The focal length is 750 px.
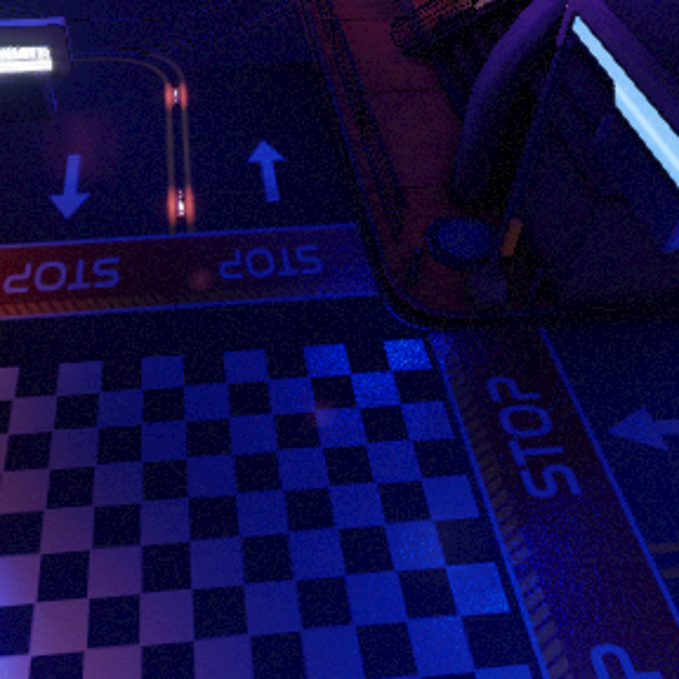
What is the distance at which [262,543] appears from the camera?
45.5 feet

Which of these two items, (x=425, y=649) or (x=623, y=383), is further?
(x=623, y=383)

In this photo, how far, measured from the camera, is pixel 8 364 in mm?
16069

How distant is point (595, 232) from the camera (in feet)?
54.9

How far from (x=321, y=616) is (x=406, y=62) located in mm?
19137

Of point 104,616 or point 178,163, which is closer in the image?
point 104,616

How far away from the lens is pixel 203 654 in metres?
12.4

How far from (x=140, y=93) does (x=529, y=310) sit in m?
14.2

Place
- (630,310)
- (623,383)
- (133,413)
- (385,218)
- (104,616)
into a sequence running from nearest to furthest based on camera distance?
(104,616), (133,413), (623,383), (630,310), (385,218)

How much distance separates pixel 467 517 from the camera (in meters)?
14.7

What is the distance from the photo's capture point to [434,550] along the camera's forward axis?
14.2 metres

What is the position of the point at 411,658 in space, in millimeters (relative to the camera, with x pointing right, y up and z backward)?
(1118, -5307, -12793)

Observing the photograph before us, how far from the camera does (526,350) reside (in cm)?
1769

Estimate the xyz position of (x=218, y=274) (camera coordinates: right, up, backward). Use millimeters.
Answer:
(-3099, 1621, -18522)

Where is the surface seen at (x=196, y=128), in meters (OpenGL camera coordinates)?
(-4.46, 6.47, -22.71)

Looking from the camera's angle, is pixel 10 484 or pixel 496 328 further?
pixel 496 328

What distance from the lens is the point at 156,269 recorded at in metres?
18.4

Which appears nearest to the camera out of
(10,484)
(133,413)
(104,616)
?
(104,616)

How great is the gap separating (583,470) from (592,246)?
15.9ft

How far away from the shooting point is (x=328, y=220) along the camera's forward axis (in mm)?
20245

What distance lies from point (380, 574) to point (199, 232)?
33.2 feet

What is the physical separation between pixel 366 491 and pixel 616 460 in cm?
512

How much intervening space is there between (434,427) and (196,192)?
9583 mm
